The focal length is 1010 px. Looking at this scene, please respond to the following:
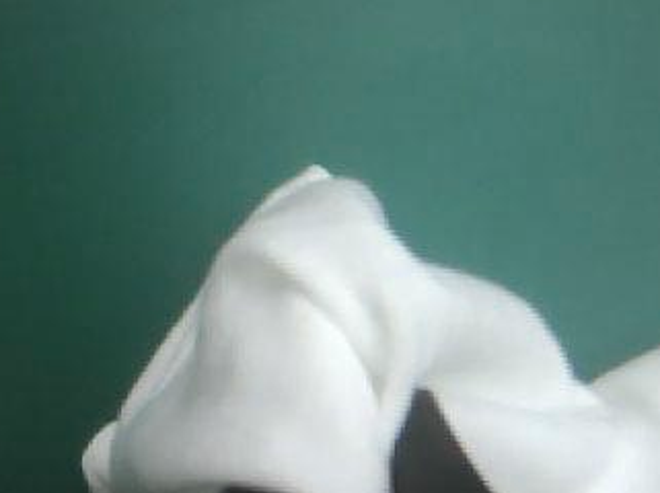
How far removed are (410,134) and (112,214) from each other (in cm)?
7.4

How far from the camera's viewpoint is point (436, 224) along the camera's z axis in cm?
23.8

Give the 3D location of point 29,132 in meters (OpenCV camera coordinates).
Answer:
(-0.071, -0.027, 0.243)

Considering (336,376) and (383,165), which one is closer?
(336,376)

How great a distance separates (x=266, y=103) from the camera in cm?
24.8

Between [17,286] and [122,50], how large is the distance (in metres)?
0.063

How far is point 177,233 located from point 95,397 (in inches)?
1.61

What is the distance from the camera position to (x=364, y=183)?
0.240 meters

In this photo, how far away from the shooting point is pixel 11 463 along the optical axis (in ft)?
0.725

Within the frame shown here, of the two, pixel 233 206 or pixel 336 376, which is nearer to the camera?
pixel 336 376

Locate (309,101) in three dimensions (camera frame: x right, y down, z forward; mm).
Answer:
(-5, -36, 249)

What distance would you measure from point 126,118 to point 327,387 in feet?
0.516

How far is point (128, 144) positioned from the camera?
242mm

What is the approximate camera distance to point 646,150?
240mm

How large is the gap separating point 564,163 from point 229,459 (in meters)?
0.161

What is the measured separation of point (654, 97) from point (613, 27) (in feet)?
0.076

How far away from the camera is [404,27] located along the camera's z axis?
0.256m

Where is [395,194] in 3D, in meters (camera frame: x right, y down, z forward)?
(0.016, -0.012, 0.240)

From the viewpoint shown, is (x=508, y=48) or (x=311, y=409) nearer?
(x=311, y=409)

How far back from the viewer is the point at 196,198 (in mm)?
239

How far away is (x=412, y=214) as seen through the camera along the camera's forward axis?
0.239m
